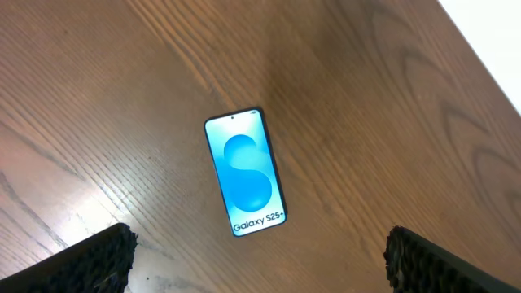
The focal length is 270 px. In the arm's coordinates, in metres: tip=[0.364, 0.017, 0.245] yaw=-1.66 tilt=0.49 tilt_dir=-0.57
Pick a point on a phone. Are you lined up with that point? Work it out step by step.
Phone: pixel (238, 137)
Going straight down, the gripper lands at: (215, 168)
Gap right in the picture ≈ 0.029 m
Gap up in the picture ≈ 0.040 m
Picture right, in the arm's axes = (cos(yaw), sin(yaw)) = (cos(-1.66), sin(-1.66)) = (-0.089, -0.996)
Picture up, in the arm's axes = (-sin(yaw), cos(yaw)) = (0.996, -0.089)
Move = gap right × picture right + gap up × picture up = 0.029 × (-0.089, -0.996) + 0.040 × (0.996, -0.089) = (0.037, -0.032) m
Target = tip + move = (0.364, 0.017) + (0.037, -0.032) = (0.401, -0.015) m
Distance to move = √(0.037² + (-0.032)²) = 0.049 m
Lined up (within 0.02 m)? 0.049 ≥ 0.02, so no
